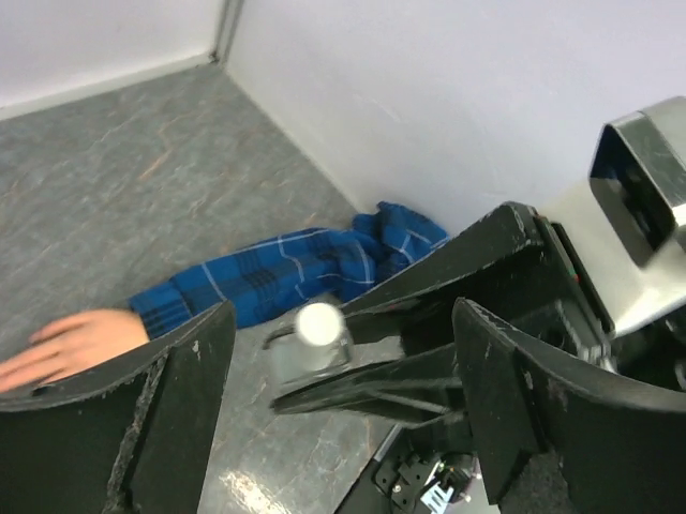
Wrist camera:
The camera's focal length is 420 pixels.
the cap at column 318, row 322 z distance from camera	14.4 cm
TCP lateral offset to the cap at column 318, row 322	Left 0.9 cm
